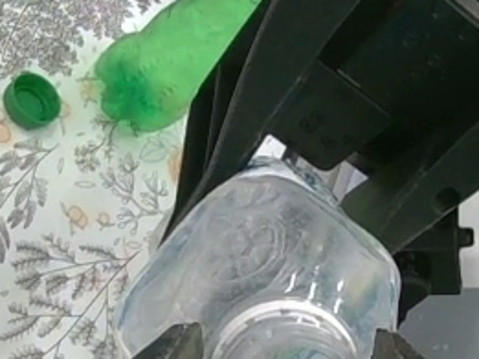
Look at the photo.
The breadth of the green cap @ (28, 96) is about 1.2 inches.
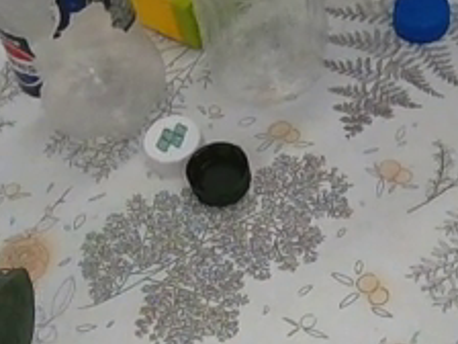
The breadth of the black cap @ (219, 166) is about 1.2 inches.
